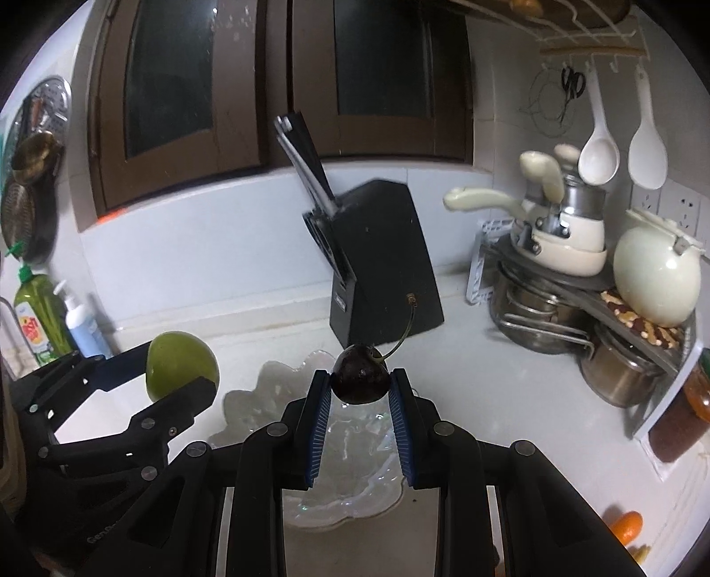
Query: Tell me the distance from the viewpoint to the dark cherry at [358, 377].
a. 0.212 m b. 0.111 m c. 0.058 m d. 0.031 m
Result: b.
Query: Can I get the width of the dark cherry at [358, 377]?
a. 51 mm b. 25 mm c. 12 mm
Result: b.
